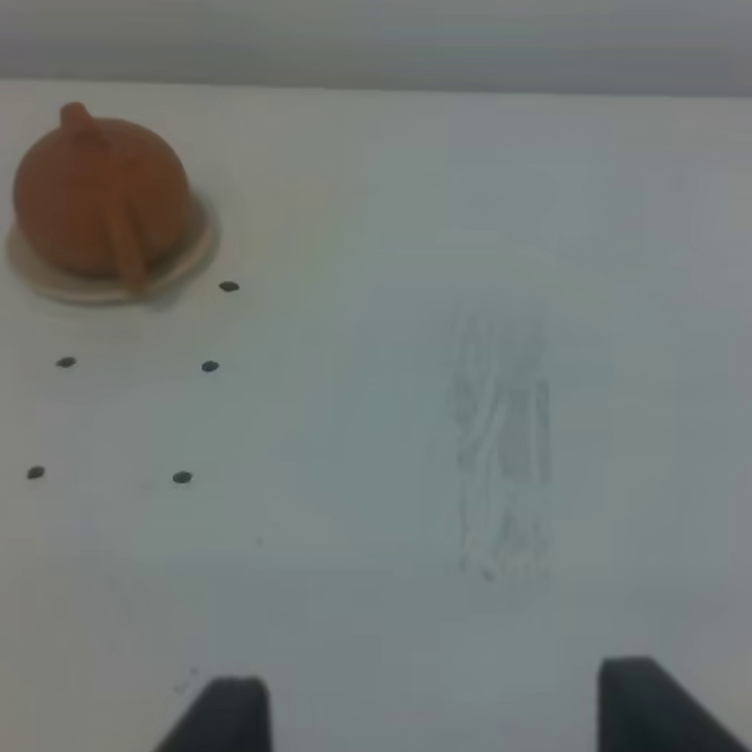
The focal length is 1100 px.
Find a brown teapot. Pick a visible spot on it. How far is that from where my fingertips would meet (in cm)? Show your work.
Where the fingertips would meet: at (408, 710), depth ~ 12.0 cm
Brown teapot: at (103, 206), depth ~ 53.6 cm
Ahead = object depth - fingertip depth = 53.6 - 12.0 = 41.6 cm
Right of the fingertips ~ -14.0 cm
Down from the fingertips ~ -14.2 cm
Distance = sqrt(ahead**2 + right**2 + down**2) = sqrt(41.6**2 + (-14.0)**2 + (-14.2)**2) = 46.1 cm
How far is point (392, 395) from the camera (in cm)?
49.9
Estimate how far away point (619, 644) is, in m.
0.406
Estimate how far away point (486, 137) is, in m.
0.651
